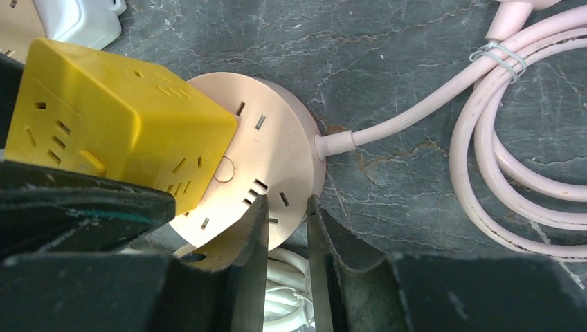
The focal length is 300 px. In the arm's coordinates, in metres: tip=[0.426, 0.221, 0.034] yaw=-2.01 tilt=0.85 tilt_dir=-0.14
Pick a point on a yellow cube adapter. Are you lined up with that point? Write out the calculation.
Yellow cube adapter: pixel (113, 121)
Going straight down, the gripper lands at: (288, 200)
Error right in the picture ≈ -0.039 m
Error up in the picture ≈ 0.037 m
Picture right, in the arm's axes = (cos(yaw), sin(yaw)) = (cos(-2.01), sin(-2.01)) = (-0.425, -0.905)
Picture up, in the arm's axes = (-sin(yaw), cos(yaw)) = (0.905, -0.425)
Move = error right * picture right + error up * picture up = -0.039 * (-0.425, -0.905) + 0.037 * (0.905, -0.425) = (0.050, 0.020) m
New position = tip + move = (0.426, 0.221) + (0.050, 0.020) = (0.476, 0.241) m
Distance to move = sqrt(0.050^2 + 0.020^2) = 0.054 m
Lined up (within 0.02 m)? 0.054 >= 0.02, so no
